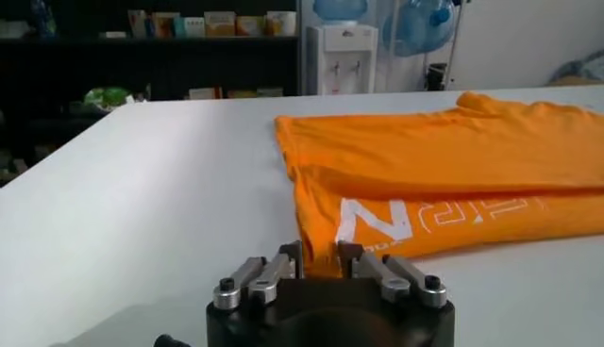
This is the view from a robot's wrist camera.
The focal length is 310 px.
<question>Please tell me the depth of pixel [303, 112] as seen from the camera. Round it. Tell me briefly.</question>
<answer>The range from the camera to pixel [303, 112] is 0.54 m.</answer>
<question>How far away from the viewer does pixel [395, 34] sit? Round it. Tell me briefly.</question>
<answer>Pixel [395, 34] lies at roughly 1.53 m from the camera.</answer>
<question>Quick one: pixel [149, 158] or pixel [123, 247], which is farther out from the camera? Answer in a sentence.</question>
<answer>Of pixel [123, 247] and pixel [149, 158], the more distant from the viewpoint is pixel [149, 158].</answer>
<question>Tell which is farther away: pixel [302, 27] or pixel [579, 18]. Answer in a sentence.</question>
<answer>In terms of distance to the camera, between pixel [302, 27] and pixel [579, 18] the larger belongs to pixel [579, 18].</answer>
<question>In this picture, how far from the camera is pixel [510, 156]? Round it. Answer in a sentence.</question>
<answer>As far as I can tell, pixel [510, 156] is 0.38 m from the camera.</answer>
